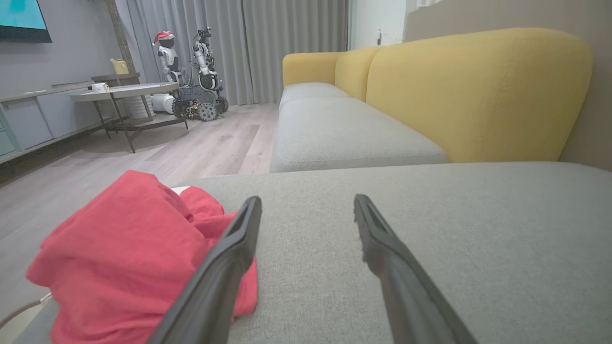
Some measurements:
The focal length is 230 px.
Prompt: Which is the more distant of the low table at x=124, y=91 and point x=159, y=231?
Response: low table at x=124, y=91

Prompt: camera to point x=88, y=52 distance pls
I need it in centimeters. Digits only.
Response: 235.0

Prompt: I'm wondering how far the garment at x=124, y=258 is from the low table at x=124, y=91. I need it in centimeters. Digits only.
Response: 195.7

Prompt: Say which is more distant from the camera: point x=105, y=134 or the garment at x=124, y=258.
Response: point x=105, y=134

